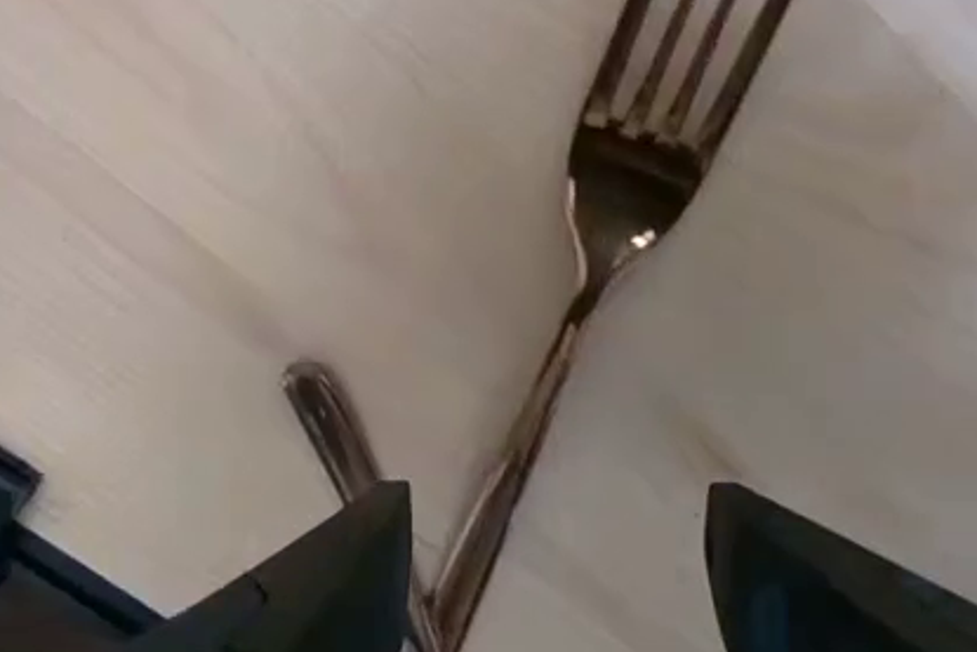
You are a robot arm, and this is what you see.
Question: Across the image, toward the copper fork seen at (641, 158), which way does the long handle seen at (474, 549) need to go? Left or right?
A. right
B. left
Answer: A.

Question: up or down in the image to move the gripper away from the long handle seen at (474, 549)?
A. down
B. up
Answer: B.

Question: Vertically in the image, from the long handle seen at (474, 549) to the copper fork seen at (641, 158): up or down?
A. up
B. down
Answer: A.

